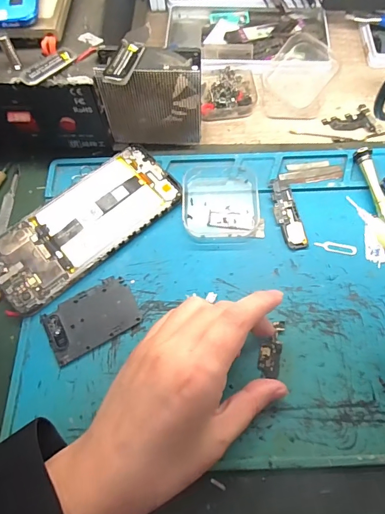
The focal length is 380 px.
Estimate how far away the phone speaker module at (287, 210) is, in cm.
32.2
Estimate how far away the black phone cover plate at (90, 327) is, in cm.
28.6
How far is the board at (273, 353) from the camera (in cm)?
27.5
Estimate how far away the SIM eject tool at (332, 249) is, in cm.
31.0
